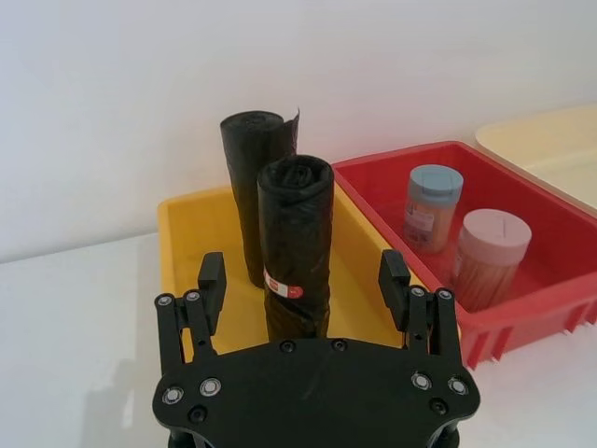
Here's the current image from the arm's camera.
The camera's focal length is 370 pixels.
* **pixel column 34, row 202 range from camera (mm):** 397
* **pixel column 396, row 384 range from camera (mm):** 103
* **pixel column 489, row 68 range from camera (mm):** 483
* **pixel column 312, row 77 range from camera (mm):** 412
* **pixel column 178, row 370 range from camera (mm):** 109
